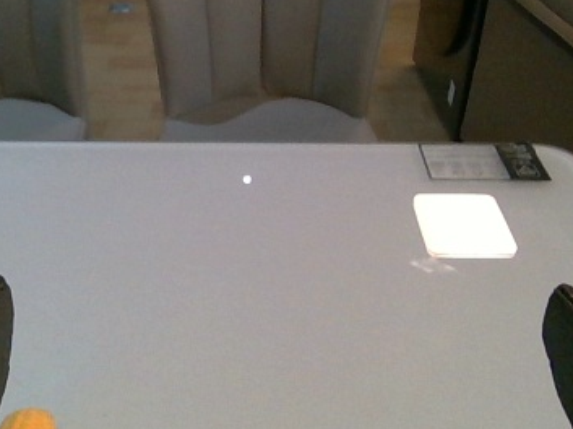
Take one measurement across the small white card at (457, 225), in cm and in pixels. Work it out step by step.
Real span ≈ 9.3 cm
Edges: (419, 225), (507, 225)
Span in the image = 507 - 419 = 88 px
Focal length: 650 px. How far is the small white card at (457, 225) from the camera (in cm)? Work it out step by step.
Distance from the camera = focal length · real span / span in the image = 650 · 9.3 / 88 = 68.7 cm
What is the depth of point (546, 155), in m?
0.80
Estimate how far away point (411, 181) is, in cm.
76.0
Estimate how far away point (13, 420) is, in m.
0.44
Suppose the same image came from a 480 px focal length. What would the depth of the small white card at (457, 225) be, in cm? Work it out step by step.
Distance from the camera = focal length · real span / span in the image = 480 · 9.3 / 88 = 50.7 cm
